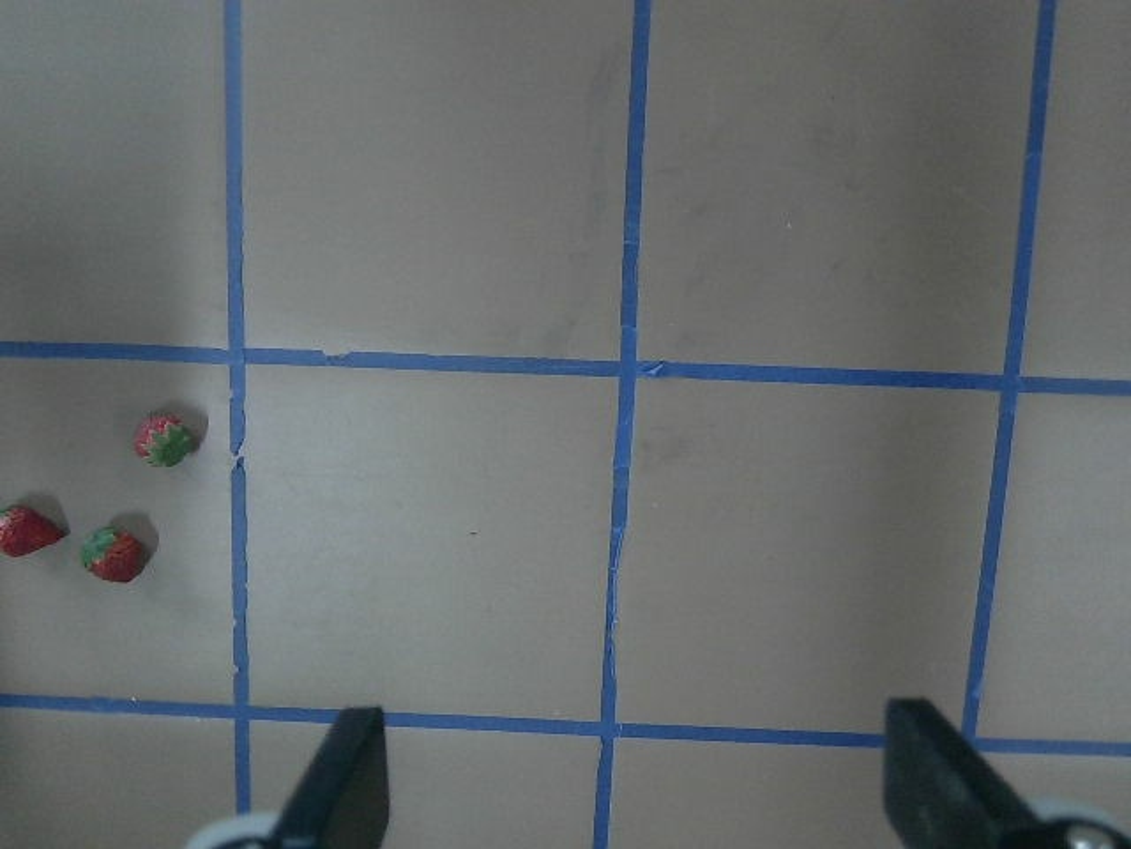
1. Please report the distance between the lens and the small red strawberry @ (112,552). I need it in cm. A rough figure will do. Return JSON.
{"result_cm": 50}
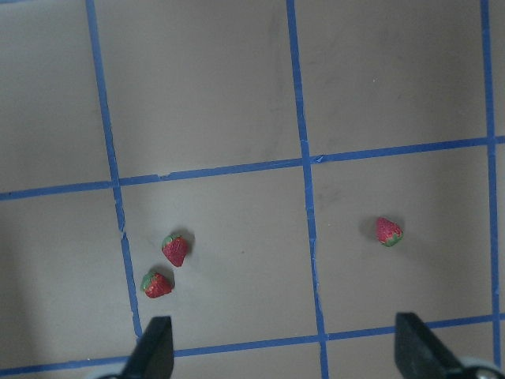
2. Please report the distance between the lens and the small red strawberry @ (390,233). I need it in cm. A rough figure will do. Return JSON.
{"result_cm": 45}
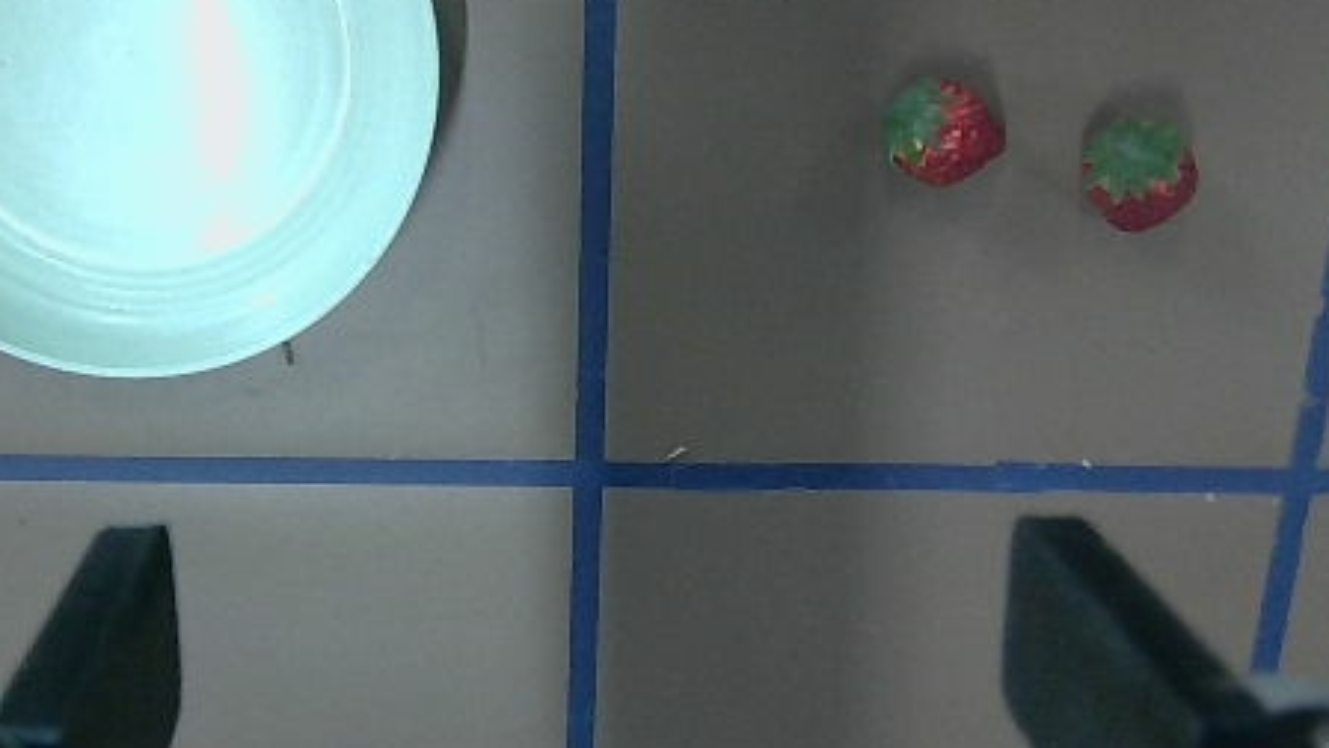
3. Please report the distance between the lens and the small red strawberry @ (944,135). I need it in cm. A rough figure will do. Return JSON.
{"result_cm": 41}
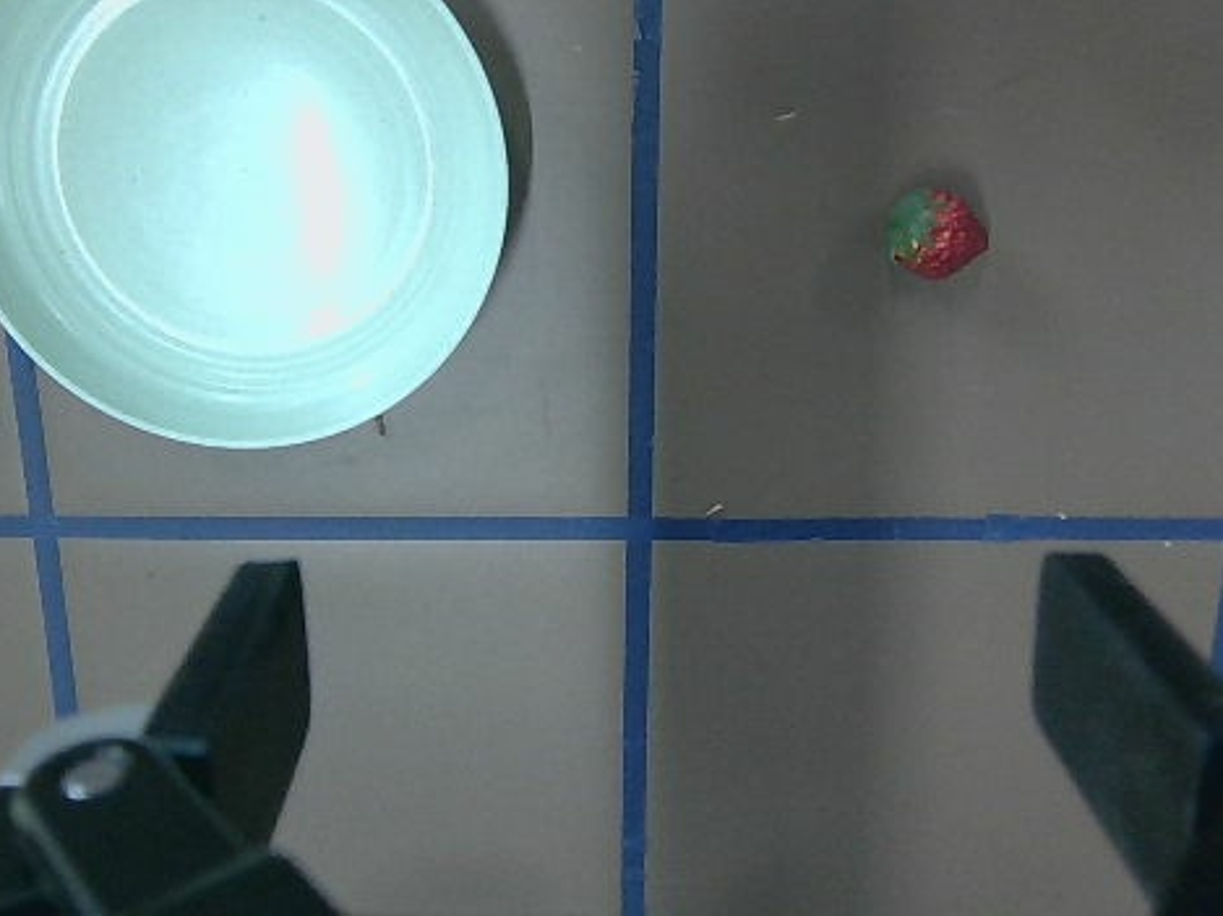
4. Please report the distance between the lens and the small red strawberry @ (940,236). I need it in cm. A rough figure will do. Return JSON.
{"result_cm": 42}
